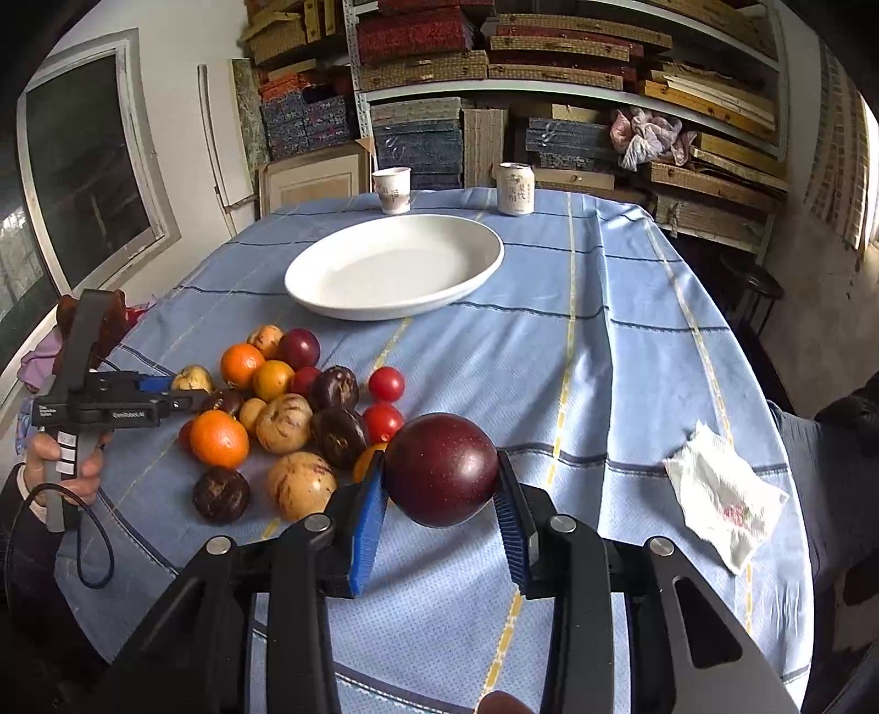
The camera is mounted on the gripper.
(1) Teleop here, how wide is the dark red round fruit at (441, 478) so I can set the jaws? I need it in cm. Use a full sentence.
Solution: To fit around the dark red round fruit at (441, 478), the fingers should spread 4.2 cm.
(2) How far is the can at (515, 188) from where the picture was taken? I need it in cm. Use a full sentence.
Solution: Relative to the camera, the can at (515, 188) sits at a depth of 48.9 cm.
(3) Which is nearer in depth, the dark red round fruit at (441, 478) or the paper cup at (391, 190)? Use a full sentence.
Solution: Comparing how far the dark red round fruit at (441, 478) and the paper cup at (391, 190) are from the camera, the nearer is the dark red round fruit.
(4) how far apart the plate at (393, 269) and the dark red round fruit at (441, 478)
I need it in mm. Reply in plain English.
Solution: Straight-line distance, the plate at (393, 269) to the dark red round fruit at (441, 478): 339 mm.
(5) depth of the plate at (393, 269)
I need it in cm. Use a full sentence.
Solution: Measured from the camera, the plate at (393, 269) is 40.0 cm away.
